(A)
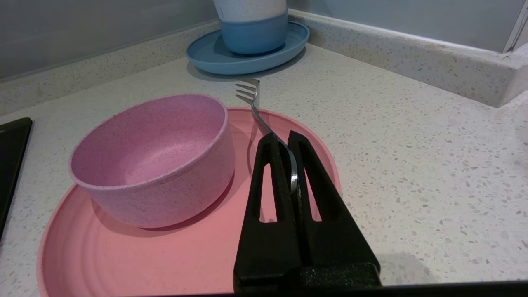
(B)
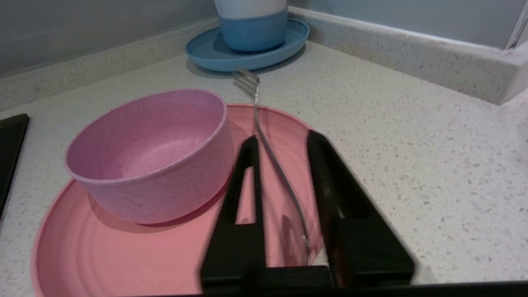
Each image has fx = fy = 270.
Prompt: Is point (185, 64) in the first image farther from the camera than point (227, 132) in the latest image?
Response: yes

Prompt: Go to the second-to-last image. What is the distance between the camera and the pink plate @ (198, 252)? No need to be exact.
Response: 0.18 m

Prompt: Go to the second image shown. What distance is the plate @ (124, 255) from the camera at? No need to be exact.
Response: 0.18 m

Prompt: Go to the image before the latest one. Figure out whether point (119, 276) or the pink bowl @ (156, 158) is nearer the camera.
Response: point (119, 276)

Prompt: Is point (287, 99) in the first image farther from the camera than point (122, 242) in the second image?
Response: yes

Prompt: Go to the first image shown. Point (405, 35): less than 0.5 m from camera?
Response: yes

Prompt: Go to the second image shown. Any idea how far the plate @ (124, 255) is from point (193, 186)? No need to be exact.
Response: 0.07 m

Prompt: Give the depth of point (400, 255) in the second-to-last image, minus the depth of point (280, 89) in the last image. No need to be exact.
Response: -0.18 m

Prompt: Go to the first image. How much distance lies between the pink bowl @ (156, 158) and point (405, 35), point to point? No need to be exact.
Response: 0.33 m

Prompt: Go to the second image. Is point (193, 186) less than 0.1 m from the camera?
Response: no

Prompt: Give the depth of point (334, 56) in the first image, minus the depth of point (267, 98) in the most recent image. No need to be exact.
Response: 0.10 m

